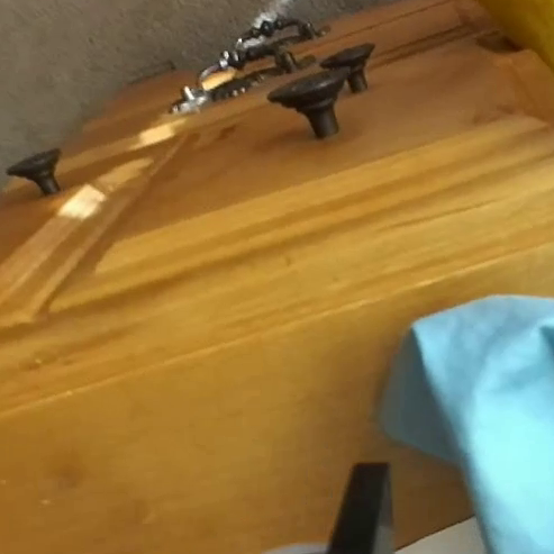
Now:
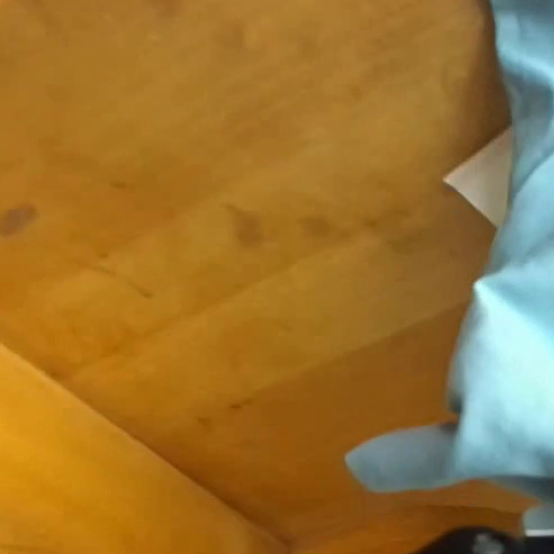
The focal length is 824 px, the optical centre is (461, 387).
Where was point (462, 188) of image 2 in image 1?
out of view
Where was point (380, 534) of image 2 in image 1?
out of view
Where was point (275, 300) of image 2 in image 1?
out of view
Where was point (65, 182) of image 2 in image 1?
out of view
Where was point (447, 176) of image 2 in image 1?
out of view
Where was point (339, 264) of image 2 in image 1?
out of view
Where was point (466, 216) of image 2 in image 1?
out of view
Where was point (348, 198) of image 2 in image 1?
out of view
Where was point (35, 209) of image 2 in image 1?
out of view
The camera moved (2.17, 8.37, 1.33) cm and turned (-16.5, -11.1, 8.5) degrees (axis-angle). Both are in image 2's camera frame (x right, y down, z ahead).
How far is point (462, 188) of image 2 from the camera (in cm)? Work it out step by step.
Match in image 1: out of view, so can't triangulate
Estimated depth ≈ 29.9 cm
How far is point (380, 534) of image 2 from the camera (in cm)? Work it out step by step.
Match in image 1: out of view, so can't triangulate
Estimated depth ≈ 45.2 cm
